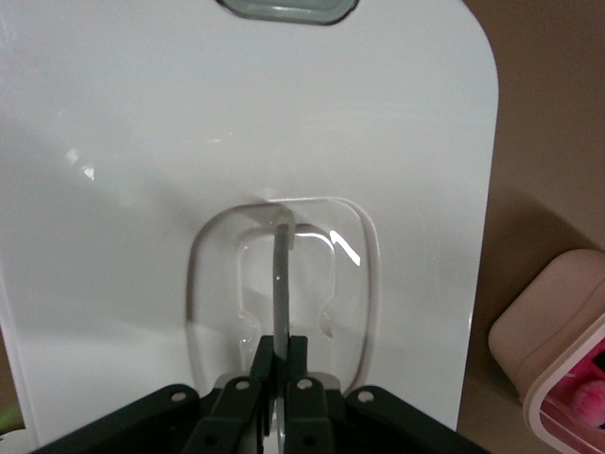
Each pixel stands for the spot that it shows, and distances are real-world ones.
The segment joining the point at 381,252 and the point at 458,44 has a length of 10.4 cm.
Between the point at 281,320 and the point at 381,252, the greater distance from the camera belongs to the point at 381,252.
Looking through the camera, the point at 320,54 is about 15.5 cm away.
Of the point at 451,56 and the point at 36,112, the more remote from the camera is the point at 451,56.
